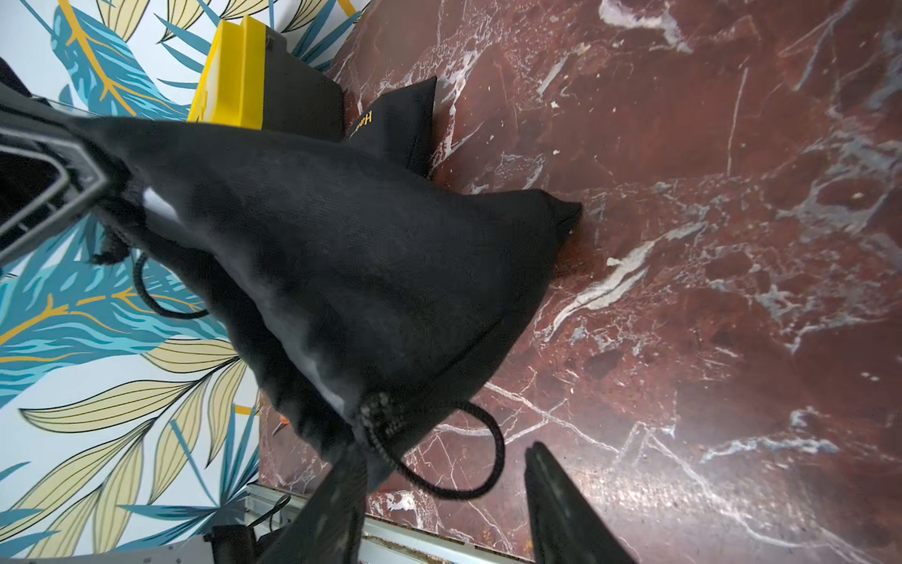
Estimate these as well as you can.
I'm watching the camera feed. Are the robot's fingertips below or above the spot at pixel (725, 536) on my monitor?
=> The robot's fingertips appear above the spot at pixel (725, 536) in the frame.
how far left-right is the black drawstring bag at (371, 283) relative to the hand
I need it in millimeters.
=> Estimate: 29 millimetres left.
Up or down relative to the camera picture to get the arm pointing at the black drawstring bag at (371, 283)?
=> The gripper should go up.
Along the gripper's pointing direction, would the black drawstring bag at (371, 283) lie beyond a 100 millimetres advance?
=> no
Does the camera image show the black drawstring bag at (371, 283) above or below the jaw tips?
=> In the camera image, the black drawstring bag at (371, 283) is above the jaw tips.
